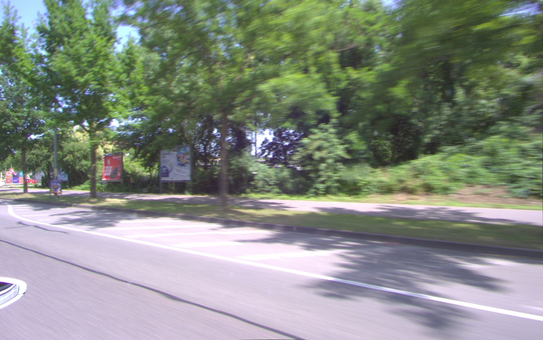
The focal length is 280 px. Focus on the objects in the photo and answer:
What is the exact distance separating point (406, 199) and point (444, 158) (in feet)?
13.3

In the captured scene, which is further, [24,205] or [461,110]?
[461,110]

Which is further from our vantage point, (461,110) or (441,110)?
(461,110)

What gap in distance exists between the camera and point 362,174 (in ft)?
46.4

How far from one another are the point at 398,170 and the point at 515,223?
7515 millimetres

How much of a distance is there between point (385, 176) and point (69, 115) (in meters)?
16.5

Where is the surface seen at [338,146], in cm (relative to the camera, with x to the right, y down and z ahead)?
(346, -144, 1441)

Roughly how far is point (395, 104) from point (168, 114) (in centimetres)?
1061

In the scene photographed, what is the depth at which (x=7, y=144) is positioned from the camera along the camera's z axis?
21791mm

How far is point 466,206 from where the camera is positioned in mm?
10650

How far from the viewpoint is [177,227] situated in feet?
27.2

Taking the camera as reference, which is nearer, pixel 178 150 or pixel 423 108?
pixel 423 108

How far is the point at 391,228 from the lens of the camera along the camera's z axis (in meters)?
7.37

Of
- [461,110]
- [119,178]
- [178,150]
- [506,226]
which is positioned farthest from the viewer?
[119,178]

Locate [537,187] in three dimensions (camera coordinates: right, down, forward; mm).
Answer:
(10180, 448, 10628)

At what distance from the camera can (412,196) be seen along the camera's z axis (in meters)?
12.6

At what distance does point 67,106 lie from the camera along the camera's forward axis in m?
15.7

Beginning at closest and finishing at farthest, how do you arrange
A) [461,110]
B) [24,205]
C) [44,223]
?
[44,223] < [24,205] < [461,110]

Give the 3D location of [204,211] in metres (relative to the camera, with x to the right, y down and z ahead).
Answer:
(-2.64, 1.35, 10.83)

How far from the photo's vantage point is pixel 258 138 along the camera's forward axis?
29063 mm

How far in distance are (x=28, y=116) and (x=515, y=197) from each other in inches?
1125

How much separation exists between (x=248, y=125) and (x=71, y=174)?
97.7 ft

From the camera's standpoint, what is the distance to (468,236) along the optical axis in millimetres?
6457
